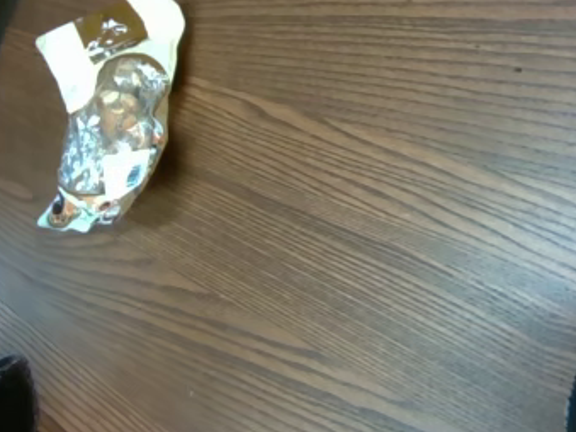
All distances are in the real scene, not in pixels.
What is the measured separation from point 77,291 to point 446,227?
0.361 meters

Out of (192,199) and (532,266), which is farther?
(192,199)

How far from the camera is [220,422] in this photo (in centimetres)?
44.7

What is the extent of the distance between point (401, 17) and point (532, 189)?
15.8 cm

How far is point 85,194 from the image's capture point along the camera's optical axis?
1.603ft

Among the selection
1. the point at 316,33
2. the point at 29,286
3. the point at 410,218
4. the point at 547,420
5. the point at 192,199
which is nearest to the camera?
the point at 547,420

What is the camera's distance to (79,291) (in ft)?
1.776

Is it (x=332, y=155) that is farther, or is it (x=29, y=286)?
(x=29, y=286)

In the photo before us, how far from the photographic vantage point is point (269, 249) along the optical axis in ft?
1.441

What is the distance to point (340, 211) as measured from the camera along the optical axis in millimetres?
411

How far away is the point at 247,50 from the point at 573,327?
326 mm

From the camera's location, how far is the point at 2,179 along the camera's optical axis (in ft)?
2.044

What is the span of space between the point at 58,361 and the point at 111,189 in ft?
0.629

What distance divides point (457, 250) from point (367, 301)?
0.073 metres

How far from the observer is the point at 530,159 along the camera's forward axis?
348 millimetres

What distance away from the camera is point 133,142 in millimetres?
475

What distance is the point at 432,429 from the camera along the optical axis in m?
0.364

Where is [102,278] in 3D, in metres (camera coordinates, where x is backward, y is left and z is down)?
(-0.527, 0.175, 0.058)

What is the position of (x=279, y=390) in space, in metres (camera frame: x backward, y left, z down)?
(-0.422, 0.006, 0.130)

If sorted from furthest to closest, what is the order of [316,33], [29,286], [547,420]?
[29,286] > [316,33] > [547,420]

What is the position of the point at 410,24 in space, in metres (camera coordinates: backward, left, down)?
(-0.397, -0.090, -0.141)

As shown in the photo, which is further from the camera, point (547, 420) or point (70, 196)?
point (70, 196)

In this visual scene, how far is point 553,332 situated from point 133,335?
345 mm
